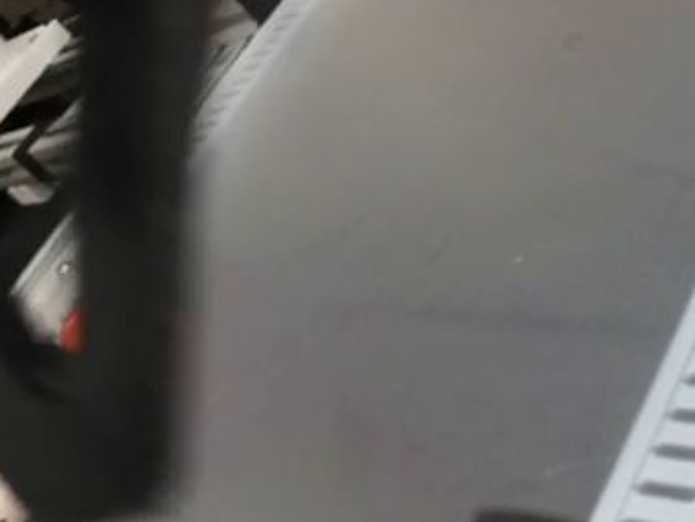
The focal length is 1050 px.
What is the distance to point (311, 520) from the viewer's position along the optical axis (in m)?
0.317

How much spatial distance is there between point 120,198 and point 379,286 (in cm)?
29.2

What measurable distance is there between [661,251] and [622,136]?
6.3 cm

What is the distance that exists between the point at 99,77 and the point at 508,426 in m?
0.222

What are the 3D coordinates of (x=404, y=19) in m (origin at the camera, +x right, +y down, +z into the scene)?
(0.029, -0.122, 0.525)

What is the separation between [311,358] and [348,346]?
0.055 feet

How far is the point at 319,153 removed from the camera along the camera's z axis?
0.481 metres

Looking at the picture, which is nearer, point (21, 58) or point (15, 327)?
point (15, 327)

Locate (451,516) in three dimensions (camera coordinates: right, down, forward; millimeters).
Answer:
(29, 70, 283)

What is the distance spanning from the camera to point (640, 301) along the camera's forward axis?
0.960 ft

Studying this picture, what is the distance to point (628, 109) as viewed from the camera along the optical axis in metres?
0.358

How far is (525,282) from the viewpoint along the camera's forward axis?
1.084 feet

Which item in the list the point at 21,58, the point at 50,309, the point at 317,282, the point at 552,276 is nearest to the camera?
the point at 552,276

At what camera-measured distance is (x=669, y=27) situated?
0.376 m

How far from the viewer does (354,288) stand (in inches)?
15.27

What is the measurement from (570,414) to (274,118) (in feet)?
0.986

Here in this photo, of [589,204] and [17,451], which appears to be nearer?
[17,451]

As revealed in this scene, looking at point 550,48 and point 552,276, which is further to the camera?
point 550,48

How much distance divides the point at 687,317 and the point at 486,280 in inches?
3.20

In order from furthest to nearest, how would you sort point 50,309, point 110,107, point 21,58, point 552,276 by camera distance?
point 21,58
point 50,309
point 552,276
point 110,107

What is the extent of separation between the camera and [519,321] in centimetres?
31.9

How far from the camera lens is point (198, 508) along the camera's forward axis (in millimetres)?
357

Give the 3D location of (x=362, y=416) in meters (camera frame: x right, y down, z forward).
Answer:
(0.005, 0.050, 0.336)
